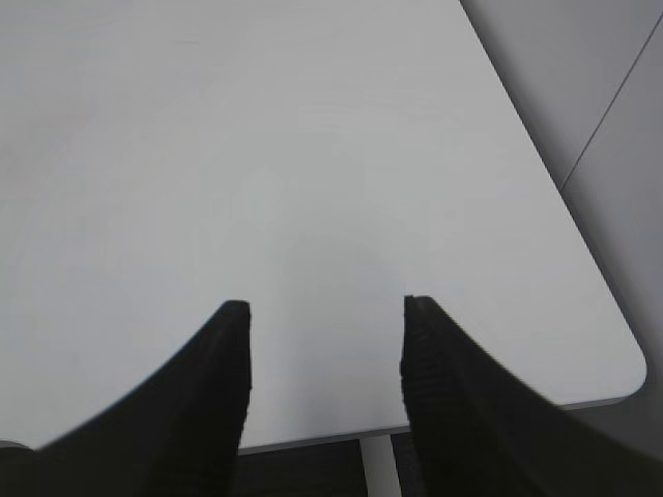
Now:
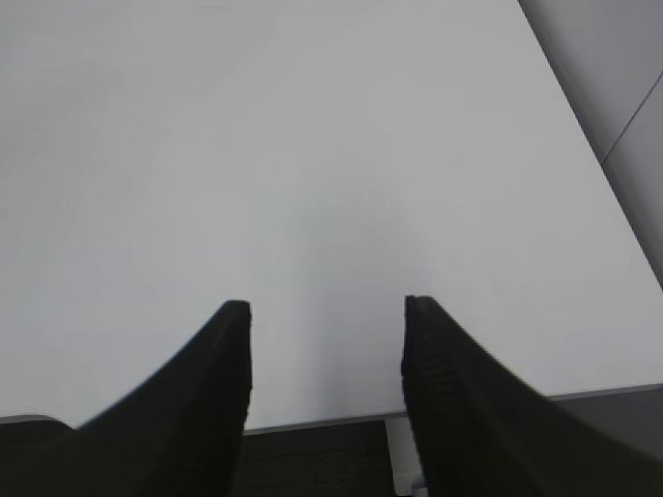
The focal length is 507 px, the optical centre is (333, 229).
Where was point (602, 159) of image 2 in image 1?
[560, 187]
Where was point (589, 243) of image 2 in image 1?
[553, 263]
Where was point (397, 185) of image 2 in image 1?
[373, 212]
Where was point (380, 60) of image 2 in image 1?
[354, 97]
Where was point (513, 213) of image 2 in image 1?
[482, 236]
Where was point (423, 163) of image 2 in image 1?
[397, 191]
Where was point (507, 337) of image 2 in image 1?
hidden
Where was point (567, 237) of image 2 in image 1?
[532, 257]
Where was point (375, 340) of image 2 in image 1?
[357, 358]
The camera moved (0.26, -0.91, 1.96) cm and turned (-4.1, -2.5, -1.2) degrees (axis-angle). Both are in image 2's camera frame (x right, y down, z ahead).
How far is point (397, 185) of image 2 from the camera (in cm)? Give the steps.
Same point in image 1: (373, 212)
Lens distortion: small
Without the rotation = (373, 212) rotated by (4.1, 2.5, 1.2) degrees = (396, 176)
Shift in y = 176 - 185 = -9 px, too small to triangulate
Depth ~ 41.7 cm
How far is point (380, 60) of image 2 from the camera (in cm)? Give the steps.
Same point in image 1: (354, 97)
Lens distortion: small
Without the rotation = (354, 97) rotated by (4.1, 2.5, 1.2) degrees = (380, 58)
Shift in y = 58 - 60 = -2 px, too small to triangulate
Depth ~ 50.1 cm
